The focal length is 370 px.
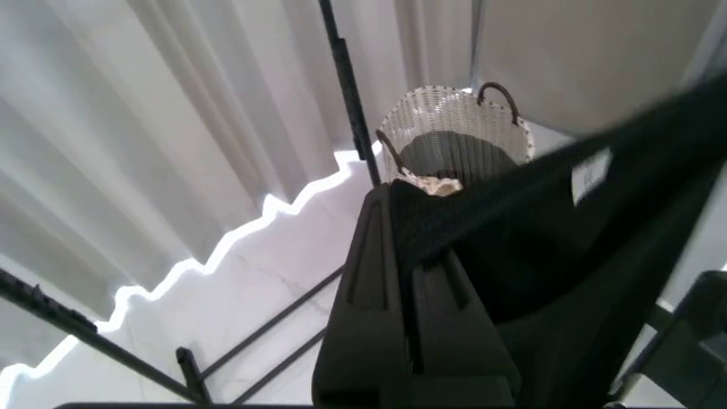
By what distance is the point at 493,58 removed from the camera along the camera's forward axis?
162.7 centimetres

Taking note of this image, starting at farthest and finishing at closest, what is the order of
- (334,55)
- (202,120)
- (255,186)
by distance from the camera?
(255,186)
(202,120)
(334,55)

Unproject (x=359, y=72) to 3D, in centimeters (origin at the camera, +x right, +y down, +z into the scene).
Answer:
(0.3, -46.7, 127.7)

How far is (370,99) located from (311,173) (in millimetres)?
353

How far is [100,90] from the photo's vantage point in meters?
0.878

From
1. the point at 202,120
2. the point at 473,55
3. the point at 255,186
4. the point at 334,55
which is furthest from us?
the point at 473,55

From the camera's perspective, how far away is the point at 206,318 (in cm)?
122.0

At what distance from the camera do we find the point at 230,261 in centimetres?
135.2

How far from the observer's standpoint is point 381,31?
1.246m

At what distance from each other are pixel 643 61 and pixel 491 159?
642 millimetres

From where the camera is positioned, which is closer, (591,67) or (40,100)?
(40,100)

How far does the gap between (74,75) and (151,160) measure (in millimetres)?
271

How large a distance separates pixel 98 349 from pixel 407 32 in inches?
50.68

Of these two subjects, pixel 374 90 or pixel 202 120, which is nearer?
pixel 202 120

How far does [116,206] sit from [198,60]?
1.567ft

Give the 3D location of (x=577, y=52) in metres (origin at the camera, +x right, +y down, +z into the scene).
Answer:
(0.805, -0.566, 1.339)

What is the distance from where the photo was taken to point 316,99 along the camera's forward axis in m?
1.226

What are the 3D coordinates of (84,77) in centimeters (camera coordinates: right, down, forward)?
(-63.5, -29.9, 84.8)

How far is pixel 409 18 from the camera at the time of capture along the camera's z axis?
4.245 ft

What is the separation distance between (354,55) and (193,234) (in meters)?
0.808

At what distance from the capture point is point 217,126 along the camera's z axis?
1.094m

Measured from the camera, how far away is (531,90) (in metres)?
1.563

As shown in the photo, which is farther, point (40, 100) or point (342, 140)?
point (342, 140)
